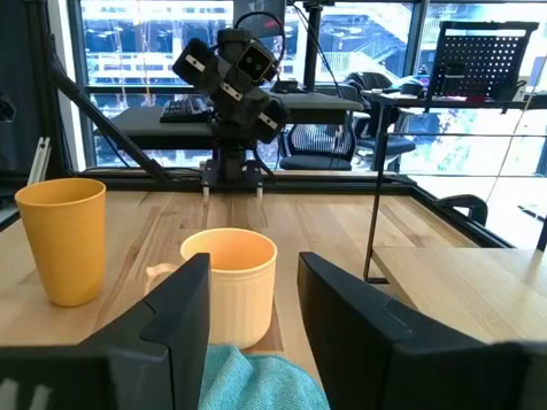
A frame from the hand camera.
How far forward of the tool tip is the cup at pixel (69, 221), along the tool axis?
Options: 74 mm | 42 mm | 227 mm | 130 mm
227 mm
What's the along-axis gap between the gripper tips and the blue cloth at pixel (251, 381)?
Options: 587 mm | 132 mm | 1240 mm | 278 mm
132 mm
Work out how far left or right the cup at pixel (69, 221) is from the claw.
Options: 156 mm to the left | 156 mm to the right
156 mm to the left
